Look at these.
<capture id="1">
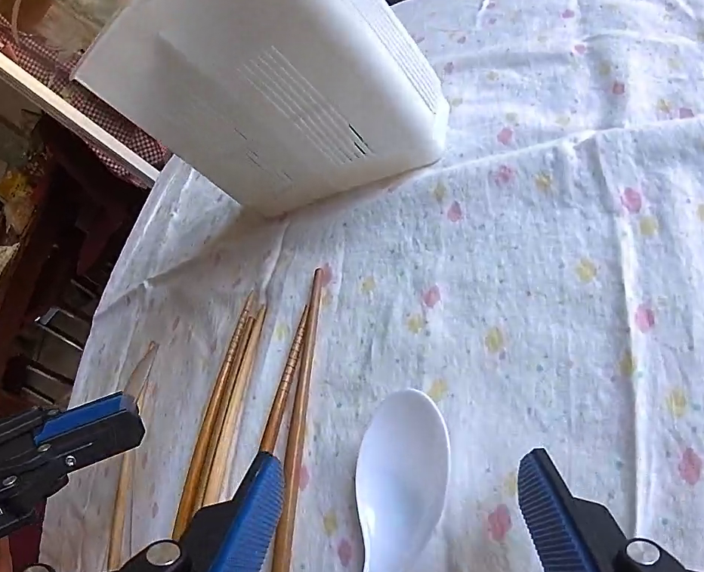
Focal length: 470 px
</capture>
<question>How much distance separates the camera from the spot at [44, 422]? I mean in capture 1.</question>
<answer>Around 20.3 centimeters.</answer>
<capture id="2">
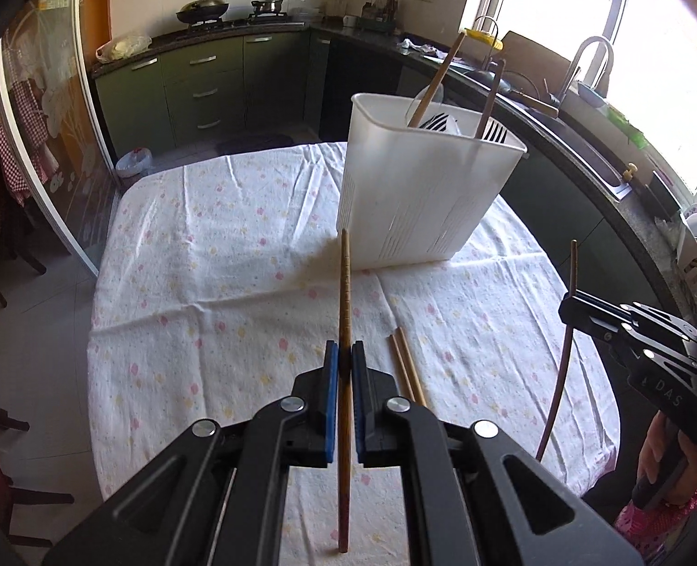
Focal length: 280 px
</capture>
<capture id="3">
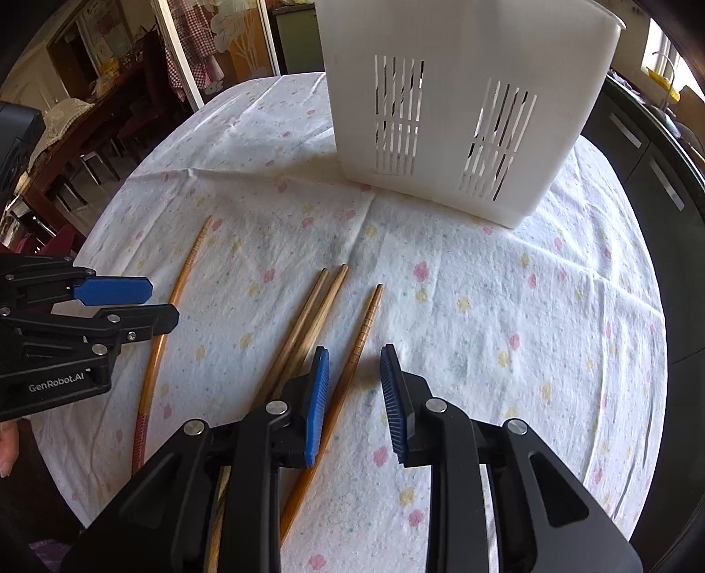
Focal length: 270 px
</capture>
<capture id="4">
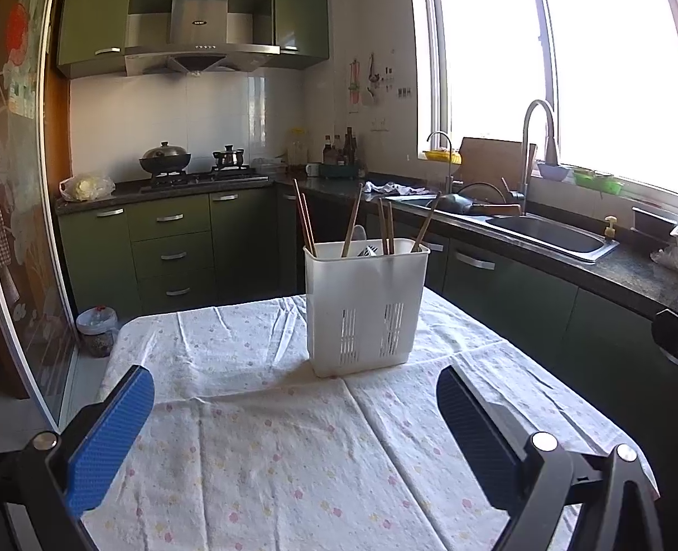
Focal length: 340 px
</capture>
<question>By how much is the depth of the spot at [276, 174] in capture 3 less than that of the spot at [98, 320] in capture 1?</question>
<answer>25.0 centimeters.</answer>
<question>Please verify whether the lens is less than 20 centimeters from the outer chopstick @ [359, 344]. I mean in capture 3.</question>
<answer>Yes.</answer>
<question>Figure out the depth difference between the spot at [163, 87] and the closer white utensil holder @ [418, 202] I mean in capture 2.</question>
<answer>Around 80.0 centimeters.</answer>
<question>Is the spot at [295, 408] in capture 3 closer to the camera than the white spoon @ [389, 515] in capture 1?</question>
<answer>Yes.</answer>
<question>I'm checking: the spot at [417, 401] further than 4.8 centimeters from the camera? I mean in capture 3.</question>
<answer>Yes.</answer>
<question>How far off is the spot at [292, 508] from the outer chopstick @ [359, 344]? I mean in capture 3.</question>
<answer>Around 9.0 centimeters.</answer>
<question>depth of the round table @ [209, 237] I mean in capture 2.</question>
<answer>Around 28.0 centimeters.</answer>
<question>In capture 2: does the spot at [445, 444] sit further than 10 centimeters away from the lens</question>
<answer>No.</answer>
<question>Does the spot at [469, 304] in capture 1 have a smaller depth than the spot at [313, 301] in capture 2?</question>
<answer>Yes.</answer>
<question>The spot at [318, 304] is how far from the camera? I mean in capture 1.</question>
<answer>Around 22.2 centimeters.</answer>
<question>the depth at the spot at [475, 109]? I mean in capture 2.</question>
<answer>Around 61.5 centimeters.</answer>
